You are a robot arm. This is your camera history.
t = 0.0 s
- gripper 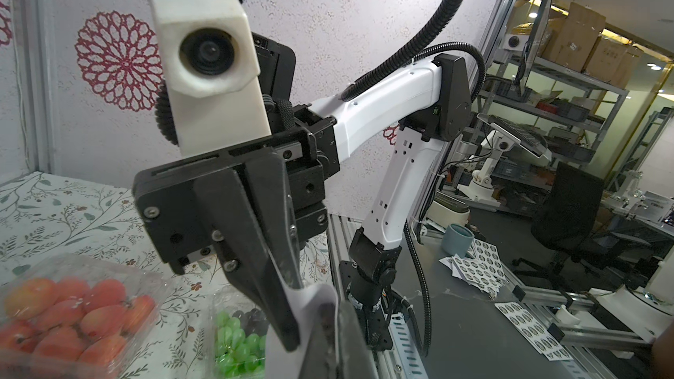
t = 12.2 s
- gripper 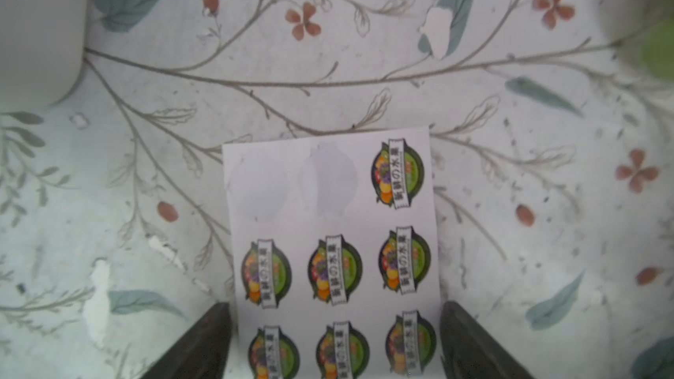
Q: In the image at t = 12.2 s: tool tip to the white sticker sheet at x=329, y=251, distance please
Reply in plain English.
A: Straight-line range from the fingertips to the white sticker sheet at x=329, y=251: 23 millimeters.
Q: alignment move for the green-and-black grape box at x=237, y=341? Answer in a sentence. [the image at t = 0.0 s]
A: Lining up the fingers on the green-and-black grape box at x=237, y=341 means moving them 136 millimeters left and 265 millimeters down.
